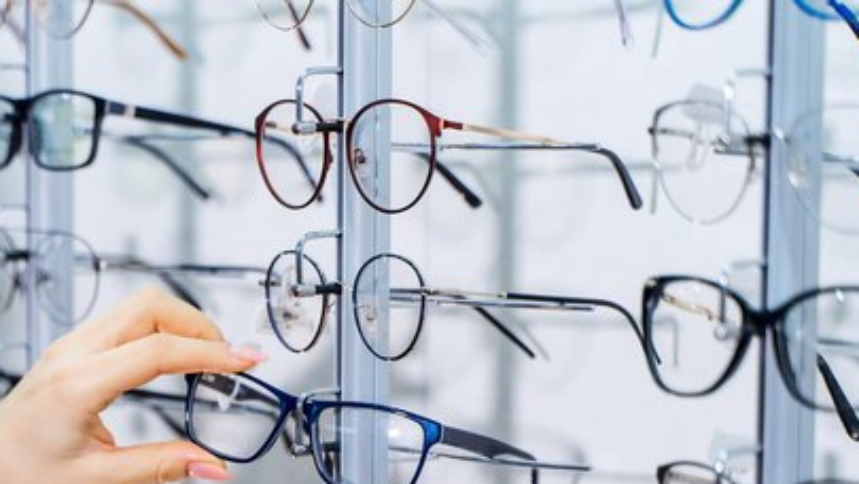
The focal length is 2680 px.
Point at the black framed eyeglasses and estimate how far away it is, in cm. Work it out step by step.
Position in the image: (325, 434)
Edges: (185, 408), (588, 468)
Apparent size = √((588 - 185)² + (468 - 408)²) = 407 px
Actual size ≈ 19.5 cm
Depth = focal length · actual size / apparent size = 2680 · 19.5 / 407 = 128.4 cm
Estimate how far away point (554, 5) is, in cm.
144.8
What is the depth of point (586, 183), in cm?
144.2
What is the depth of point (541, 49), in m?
1.454
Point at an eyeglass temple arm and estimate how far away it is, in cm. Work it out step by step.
Position in the image: (563, 147)
Edges: (444, 122), (639, 189)
Apparent size = √((639 - 444)² + (189 - 122)²) = 206 px
Actual size ≈ 10.0 cm
Depth = focal length · actual size / apparent size = 2680 · 10.0 / 206 = 130.1 cm
